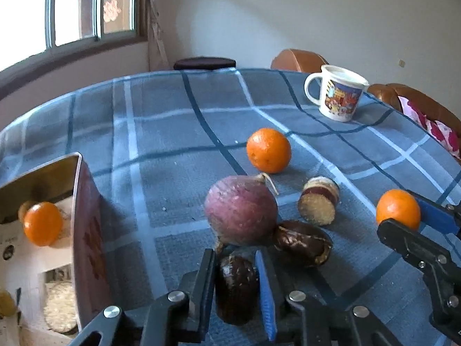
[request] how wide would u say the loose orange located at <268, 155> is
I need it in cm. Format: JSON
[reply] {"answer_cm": 4.7}
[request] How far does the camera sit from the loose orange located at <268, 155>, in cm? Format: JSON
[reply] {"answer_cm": 20.0}
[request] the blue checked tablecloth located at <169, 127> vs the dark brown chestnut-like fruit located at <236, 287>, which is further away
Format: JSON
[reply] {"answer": "blue checked tablecloth"}
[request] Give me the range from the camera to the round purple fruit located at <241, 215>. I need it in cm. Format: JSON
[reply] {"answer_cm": 12.8}
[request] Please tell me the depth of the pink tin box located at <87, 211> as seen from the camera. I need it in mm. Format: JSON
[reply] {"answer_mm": 132}
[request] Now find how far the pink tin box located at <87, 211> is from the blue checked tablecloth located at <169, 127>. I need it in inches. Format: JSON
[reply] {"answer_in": 6.9}
